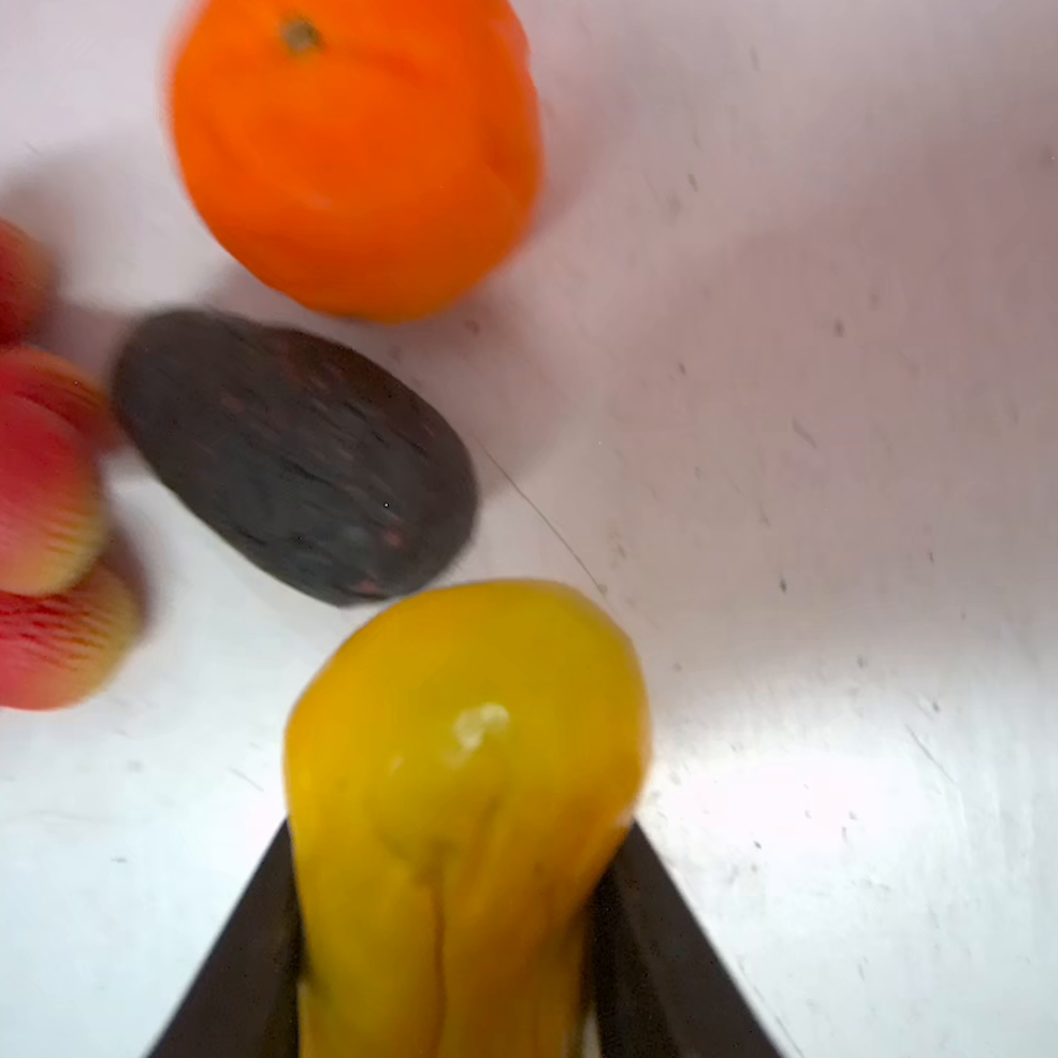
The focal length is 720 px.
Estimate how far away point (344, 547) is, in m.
0.142
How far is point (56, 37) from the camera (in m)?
0.213
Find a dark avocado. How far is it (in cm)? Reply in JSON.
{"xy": [318, 464], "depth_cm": 13.9}
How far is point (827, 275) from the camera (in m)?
0.162
